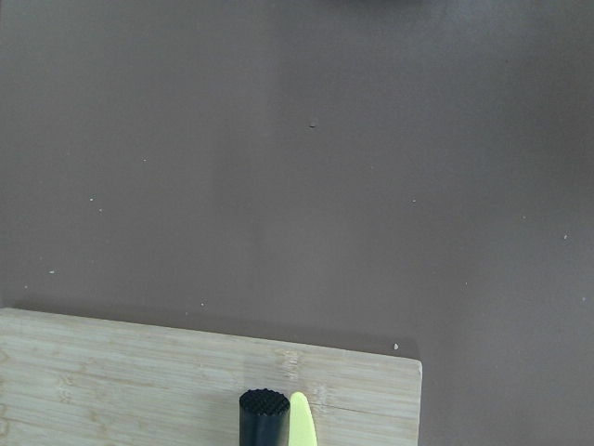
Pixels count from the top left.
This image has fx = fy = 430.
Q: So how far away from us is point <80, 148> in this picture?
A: 33.6 centimetres or so.
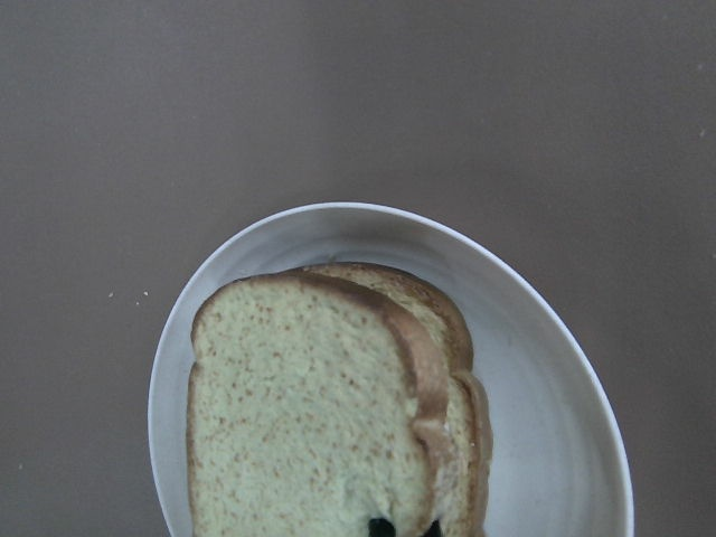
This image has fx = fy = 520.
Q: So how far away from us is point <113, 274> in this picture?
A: 28.7 centimetres or so.
